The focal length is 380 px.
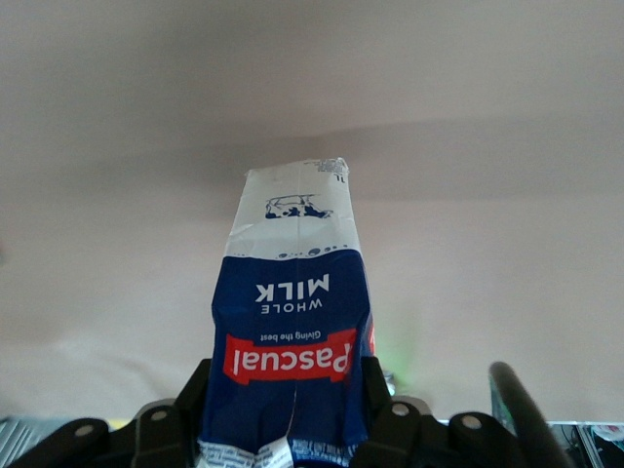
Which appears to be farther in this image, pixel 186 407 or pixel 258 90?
pixel 258 90

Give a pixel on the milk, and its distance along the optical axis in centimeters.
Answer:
(292, 311), 15.0 centimeters

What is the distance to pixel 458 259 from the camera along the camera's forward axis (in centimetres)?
41.8

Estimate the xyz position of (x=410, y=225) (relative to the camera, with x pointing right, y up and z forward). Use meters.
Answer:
(0.099, 0.010, 0.388)

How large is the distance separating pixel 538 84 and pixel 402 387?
0.52 m

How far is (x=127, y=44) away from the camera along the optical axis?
0.28 m

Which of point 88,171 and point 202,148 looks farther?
point 88,171

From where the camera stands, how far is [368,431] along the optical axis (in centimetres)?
12.5

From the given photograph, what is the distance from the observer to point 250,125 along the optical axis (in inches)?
12.59

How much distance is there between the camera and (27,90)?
0.31 meters

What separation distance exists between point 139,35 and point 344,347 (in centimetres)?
27.1

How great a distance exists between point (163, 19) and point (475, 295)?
1.401 feet

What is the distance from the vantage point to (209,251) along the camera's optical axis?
432mm

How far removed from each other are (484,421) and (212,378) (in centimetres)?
8.7

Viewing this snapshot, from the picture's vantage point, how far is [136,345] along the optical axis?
597 millimetres

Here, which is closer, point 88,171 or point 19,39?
point 19,39

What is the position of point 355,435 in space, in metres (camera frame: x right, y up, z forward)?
(0.013, -0.064, 0.120)

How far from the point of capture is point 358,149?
330 millimetres
